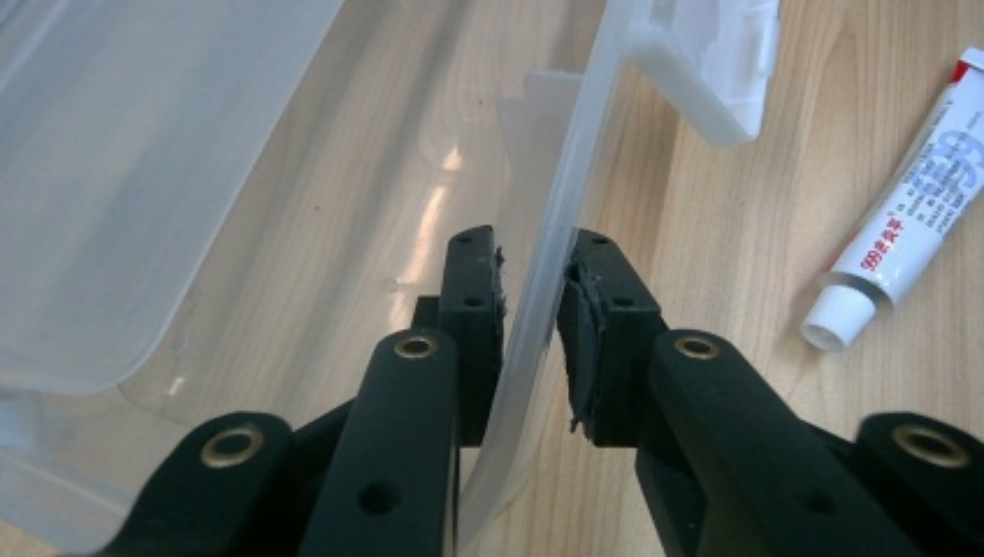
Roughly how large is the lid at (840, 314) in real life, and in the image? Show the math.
Real size: about 2.1 cm
Endpoints: (818, 348), (857, 290)
Apparent size = sqrt((857 - 818)^2 + (348 - 290)^2) = 70 px
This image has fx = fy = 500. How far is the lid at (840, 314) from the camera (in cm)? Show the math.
Distance = focal length * real size / apparent size = 500 * 2.1 / 70 = 15.0 cm
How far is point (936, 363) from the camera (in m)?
0.155
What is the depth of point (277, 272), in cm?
20.5
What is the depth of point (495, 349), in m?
0.085
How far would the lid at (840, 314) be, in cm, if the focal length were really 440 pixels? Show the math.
Distance = focal length * real size / apparent size = 440 * 2.1 / 70 = 13.2 cm
